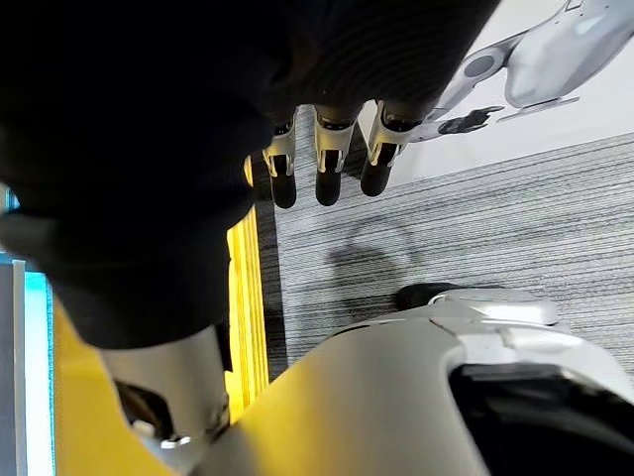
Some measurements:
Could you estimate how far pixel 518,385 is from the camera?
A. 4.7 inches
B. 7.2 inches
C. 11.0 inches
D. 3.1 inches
A
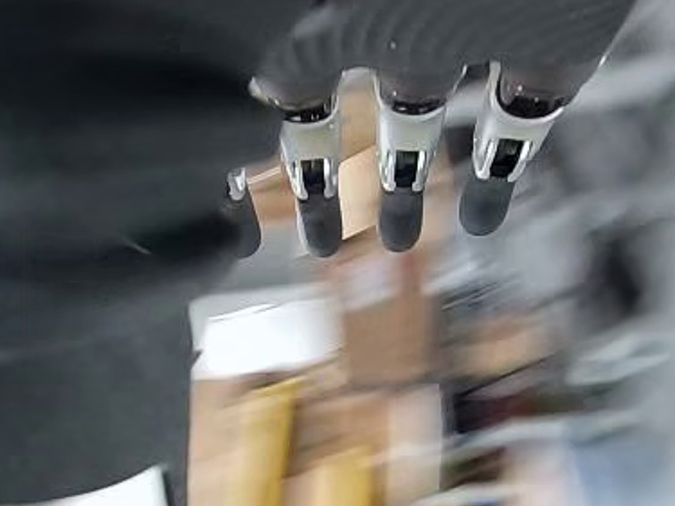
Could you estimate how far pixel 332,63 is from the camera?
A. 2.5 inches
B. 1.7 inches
A
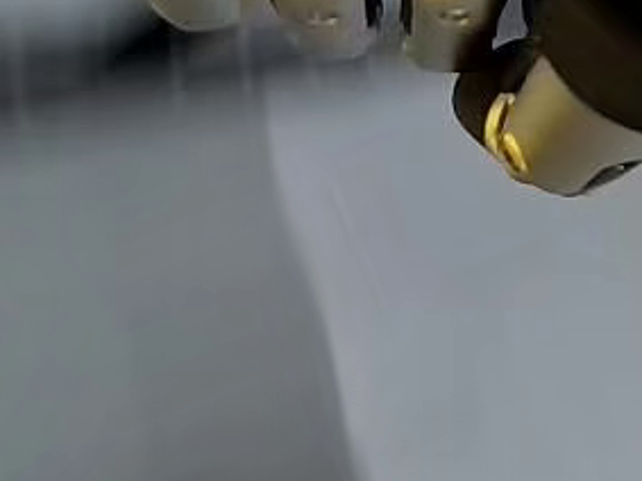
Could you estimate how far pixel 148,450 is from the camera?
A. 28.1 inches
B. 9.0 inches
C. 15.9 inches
A
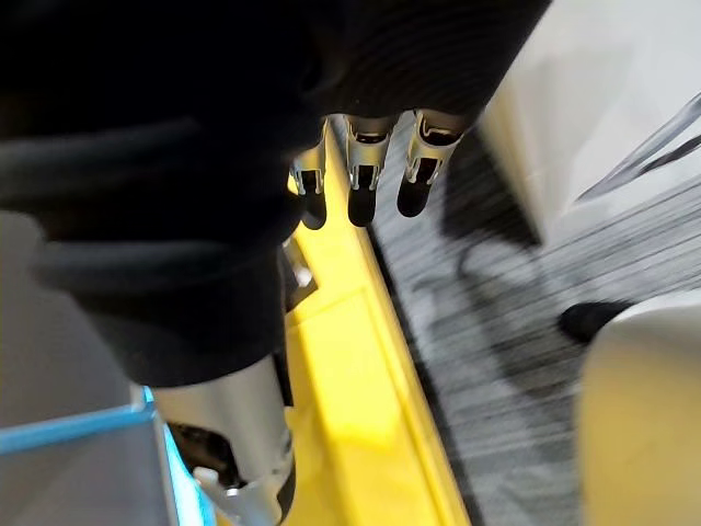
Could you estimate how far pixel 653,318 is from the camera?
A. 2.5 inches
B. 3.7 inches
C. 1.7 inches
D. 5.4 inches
D
